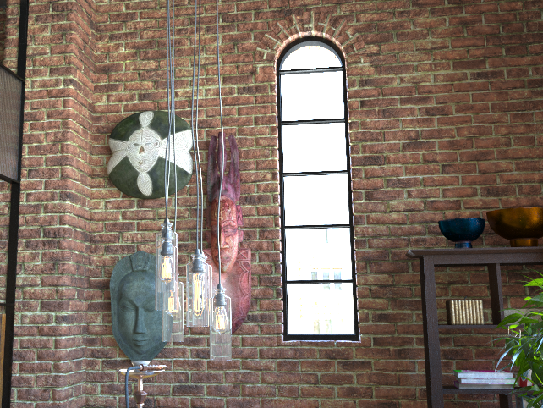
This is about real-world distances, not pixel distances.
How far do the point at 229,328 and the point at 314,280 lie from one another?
164 cm

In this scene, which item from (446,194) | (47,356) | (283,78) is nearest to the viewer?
(47,356)

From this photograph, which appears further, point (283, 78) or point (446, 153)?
point (283, 78)

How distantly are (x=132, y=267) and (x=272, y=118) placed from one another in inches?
46.4

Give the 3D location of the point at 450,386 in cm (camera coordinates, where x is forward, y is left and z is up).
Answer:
(391, -89, -90)

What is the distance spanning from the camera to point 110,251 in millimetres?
4316

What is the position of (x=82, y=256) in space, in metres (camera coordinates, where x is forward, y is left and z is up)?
(4.21, 1.08, -0.30)

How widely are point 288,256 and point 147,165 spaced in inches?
38.1

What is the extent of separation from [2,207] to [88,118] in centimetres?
74

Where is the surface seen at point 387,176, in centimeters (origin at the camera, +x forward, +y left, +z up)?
(423, -64, 16)

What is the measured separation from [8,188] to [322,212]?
1.79m

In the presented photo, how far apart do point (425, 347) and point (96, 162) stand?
211 centimetres

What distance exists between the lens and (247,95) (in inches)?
172

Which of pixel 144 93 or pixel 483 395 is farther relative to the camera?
pixel 144 93

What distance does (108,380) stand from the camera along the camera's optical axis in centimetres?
421

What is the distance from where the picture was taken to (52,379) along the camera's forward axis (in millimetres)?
3881

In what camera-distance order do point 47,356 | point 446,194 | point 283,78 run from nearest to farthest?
point 47,356 < point 446,194 < point 283,78

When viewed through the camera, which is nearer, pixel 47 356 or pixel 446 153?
pixel 47 356

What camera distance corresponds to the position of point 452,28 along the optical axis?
4306mm

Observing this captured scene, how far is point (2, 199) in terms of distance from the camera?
159 inches

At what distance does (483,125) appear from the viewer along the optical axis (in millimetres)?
4213

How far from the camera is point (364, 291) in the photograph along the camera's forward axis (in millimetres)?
4151

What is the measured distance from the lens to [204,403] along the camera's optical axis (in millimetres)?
4149
